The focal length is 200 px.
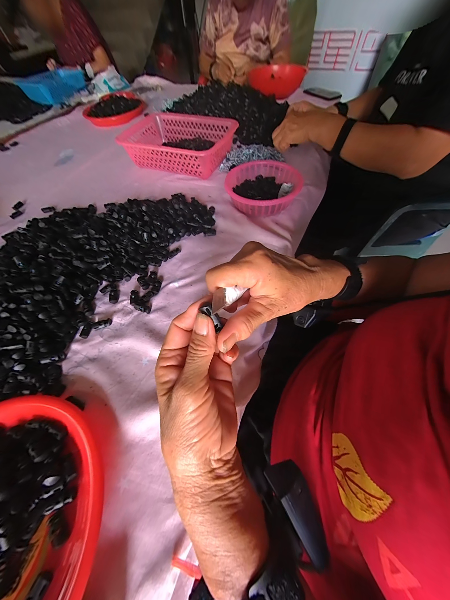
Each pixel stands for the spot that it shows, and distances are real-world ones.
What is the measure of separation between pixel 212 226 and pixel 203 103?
1.736ft

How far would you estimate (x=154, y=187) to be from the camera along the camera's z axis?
1.725 feet

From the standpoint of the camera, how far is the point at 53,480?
0.209m

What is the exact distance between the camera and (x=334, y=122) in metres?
0.450

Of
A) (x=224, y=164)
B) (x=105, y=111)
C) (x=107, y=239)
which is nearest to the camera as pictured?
(x=107, y=239)

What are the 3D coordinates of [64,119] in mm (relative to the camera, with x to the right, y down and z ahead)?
(-634, -710, 772)

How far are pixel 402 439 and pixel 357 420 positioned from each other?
0.034 meters

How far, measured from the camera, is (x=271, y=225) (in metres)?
0.424

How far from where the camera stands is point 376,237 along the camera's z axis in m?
0.566

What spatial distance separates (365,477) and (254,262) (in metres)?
0.182

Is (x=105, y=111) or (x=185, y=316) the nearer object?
(x=185, y=316)

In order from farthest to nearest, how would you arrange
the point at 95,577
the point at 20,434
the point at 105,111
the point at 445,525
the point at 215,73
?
the point at 215,73, the point at 105,111, the point at 20,434, the point at 95,577, the point at 445,525

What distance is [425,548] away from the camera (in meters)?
0.113

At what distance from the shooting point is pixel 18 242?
0.415 metres

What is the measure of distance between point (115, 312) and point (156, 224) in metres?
0.200

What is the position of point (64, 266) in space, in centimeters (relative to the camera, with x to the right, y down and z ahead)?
(-27.9, -5.9, 34.1)

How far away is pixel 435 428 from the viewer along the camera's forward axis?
0.127 meters

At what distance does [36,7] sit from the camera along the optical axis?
34.30 inches

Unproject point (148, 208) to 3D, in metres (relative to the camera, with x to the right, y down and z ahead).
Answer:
(-0.167, -0.199, 0.426)

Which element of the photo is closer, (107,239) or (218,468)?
(218,468)

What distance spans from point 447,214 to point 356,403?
2.091 feet

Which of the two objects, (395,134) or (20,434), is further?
(395,134)
